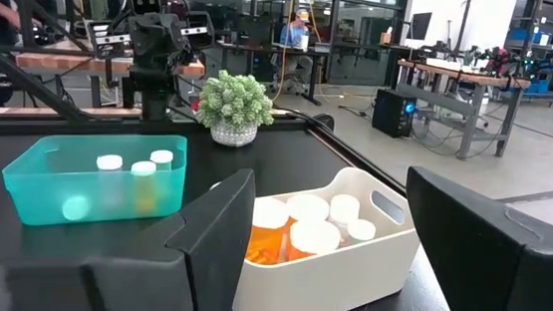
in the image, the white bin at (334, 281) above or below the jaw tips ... below
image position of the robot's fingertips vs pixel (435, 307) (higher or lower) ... higher
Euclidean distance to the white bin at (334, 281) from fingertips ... 18.9 cm
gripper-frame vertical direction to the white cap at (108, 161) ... down
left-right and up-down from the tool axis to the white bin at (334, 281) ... 1.2 cm to the right / 15.4 cm down
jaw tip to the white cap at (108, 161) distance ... 37.7 cm
